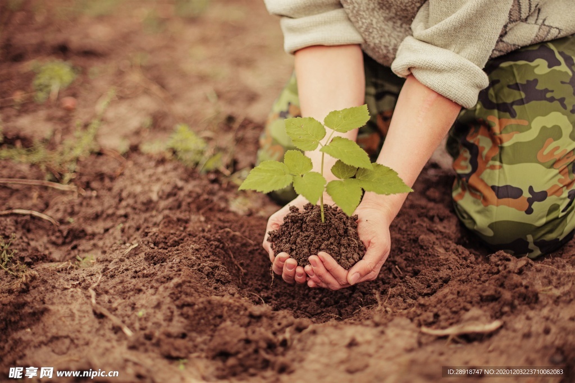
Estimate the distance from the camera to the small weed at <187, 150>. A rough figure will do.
approximately 912mm
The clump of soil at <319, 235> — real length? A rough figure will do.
approximately 107mm
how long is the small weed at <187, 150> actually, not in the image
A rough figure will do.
approximately 140mm
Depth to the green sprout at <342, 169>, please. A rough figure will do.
approximately 602mm
